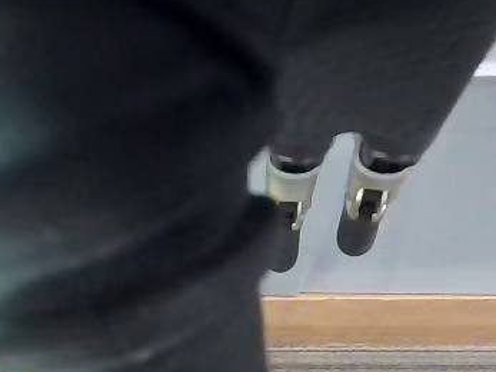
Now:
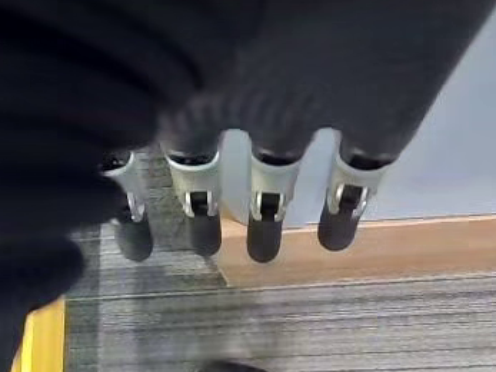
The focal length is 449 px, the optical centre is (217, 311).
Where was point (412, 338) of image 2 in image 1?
out of view
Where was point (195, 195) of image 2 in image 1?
moved
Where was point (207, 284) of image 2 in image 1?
hidden
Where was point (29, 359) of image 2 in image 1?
out of view
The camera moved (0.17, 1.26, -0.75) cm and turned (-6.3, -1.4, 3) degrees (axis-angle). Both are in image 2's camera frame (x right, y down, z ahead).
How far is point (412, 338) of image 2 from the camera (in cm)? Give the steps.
Same point in image 1: out of view, so can't triangulate
Depth by eye ≈ 55.8 cm
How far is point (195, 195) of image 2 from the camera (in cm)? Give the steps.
Same point in image 1: it moved, so can't triangulate
Depth by eye ≈ 16.1 cm
